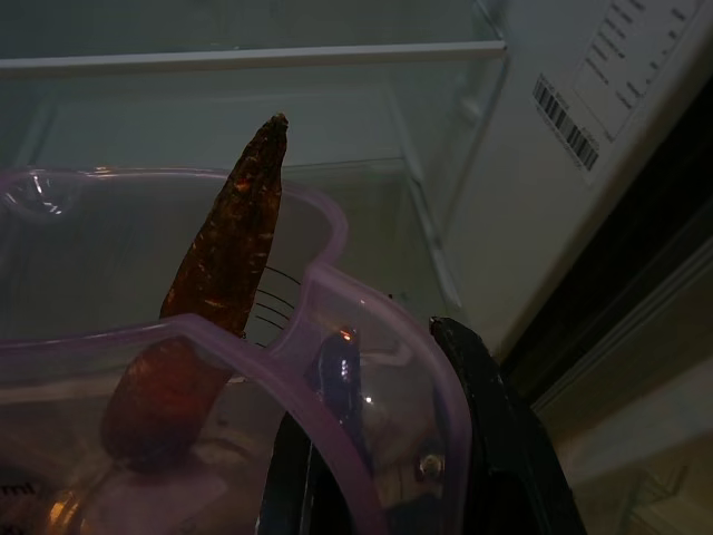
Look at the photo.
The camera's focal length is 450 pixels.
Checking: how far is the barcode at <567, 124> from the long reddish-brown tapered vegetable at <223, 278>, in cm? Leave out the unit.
15.7
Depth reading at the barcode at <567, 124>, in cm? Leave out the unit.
18.8
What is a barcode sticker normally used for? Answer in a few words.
Scanning to identify a product.
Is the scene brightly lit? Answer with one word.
No
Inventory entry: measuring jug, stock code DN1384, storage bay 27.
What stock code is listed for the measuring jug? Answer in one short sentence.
The stock code listed is DN1384.
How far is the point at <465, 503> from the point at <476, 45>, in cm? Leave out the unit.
23.8
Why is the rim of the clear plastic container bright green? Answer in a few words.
It isn't green; it's purple.
